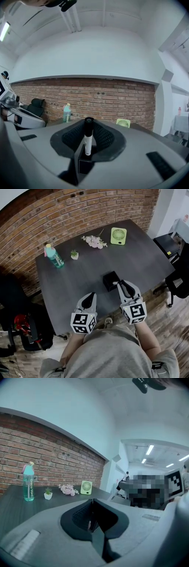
Question: Of the spot at pixel [134, 103] and the spot at pixel [65, 107], which one is farther from the camera? Answer in a sentence.
Answer: I'd go with the spot at pixel [134, 103].

Question: The marker near [88, 142] vs the spot at pixel [103, 60]: is the first one farther from the camera? Yes or no?
Answer: No

Question: dist the spot at pixel [68, 79] to the marker near [88, 142], in inches? No need to be exact. Tell me briefly.
Answer: Looks like 37in.

Question: Measure the straight-line distance from the spot at pixel [69, 85] to the spot at pixel [109, 73]. Report lengths in inches. No need to be exact. Tell me briefly.
Answer: About 25in apart.

Question: If I'm looking through this camera, how far away is the spot at pixel [68, 79], in inches? No need to be exact. Tell me briefly.
Answer: 34in or so.

Question: What distance is the spot at pixel [104, 85] from the camera at, in inches? No need to be exact. Tell me briefly.
Answer: Roughly 33in.

Question: The spot at pixel [103, 60] is how far from the spot at pixel [104, 85], in inches? No need to be exact. Answer in a sentence.
Answer: That's roughly 15in.

